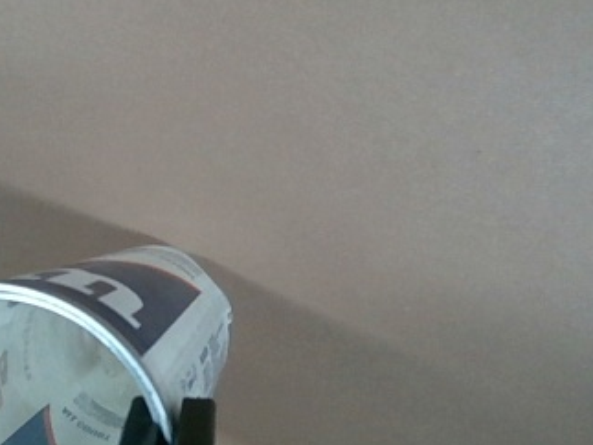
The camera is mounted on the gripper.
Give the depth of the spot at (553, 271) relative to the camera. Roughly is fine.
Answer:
35 cm
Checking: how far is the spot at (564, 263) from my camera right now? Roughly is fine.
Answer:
35 cm
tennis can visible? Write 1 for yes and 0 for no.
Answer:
1
